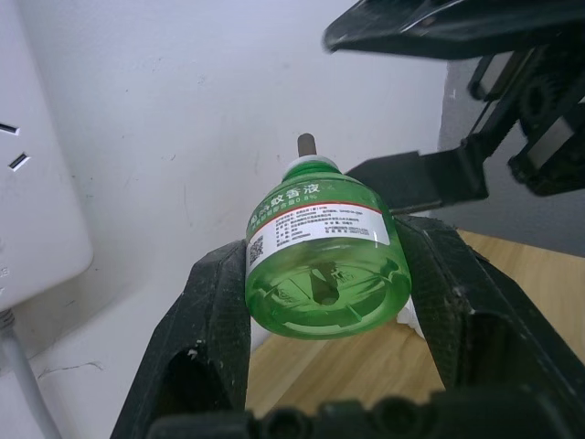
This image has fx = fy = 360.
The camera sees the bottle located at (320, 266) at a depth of 0.080 metres.
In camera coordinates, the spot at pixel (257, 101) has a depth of 0.276 metres.
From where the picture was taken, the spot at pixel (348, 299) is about 0.090 metres away.
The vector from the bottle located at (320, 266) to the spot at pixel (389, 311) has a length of 0.027 metres.
